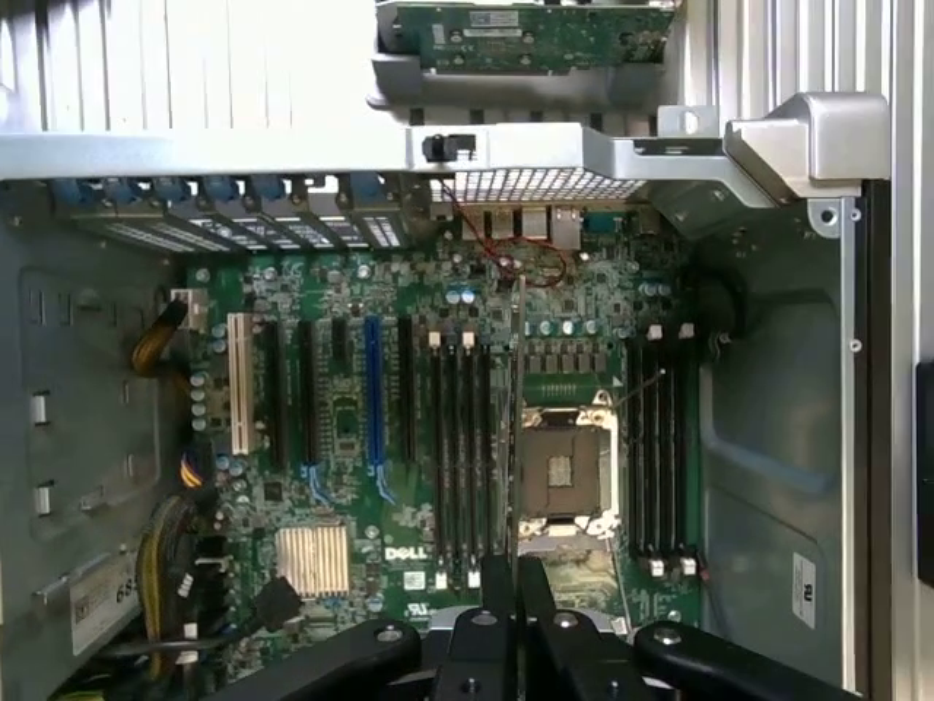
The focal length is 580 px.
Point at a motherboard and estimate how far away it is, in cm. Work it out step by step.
Position in the image: (355, 368)
Edges: (214, 468), (695, 409)
Size in the image = √((695 − 214)² + (468 − 409)²) = 485 px
Actual size ≈ 30.7 cm
Distance from the camera = focal length × actual size / size in the image = 580 × 30.7 / 485 = 36.7 cm
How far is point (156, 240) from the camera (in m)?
0.305
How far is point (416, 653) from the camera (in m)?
0.092
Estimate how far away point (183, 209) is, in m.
0.253
